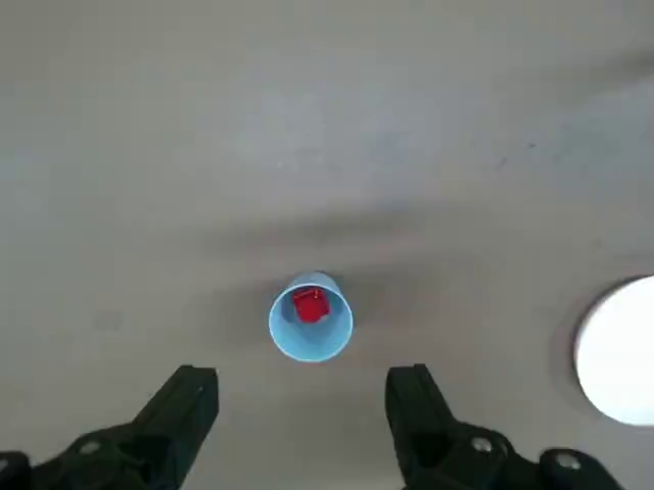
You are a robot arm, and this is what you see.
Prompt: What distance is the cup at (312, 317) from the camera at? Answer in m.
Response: approximately 0.393 m

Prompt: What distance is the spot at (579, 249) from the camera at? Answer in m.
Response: approximately 0.440 m

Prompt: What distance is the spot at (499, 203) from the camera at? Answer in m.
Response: approximately 0.427 m

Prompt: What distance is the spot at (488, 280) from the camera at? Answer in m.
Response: approximately 0.444 m

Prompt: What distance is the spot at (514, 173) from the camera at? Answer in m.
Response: approximately 0.422 m

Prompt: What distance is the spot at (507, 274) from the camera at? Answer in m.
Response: approximately 0.443 m

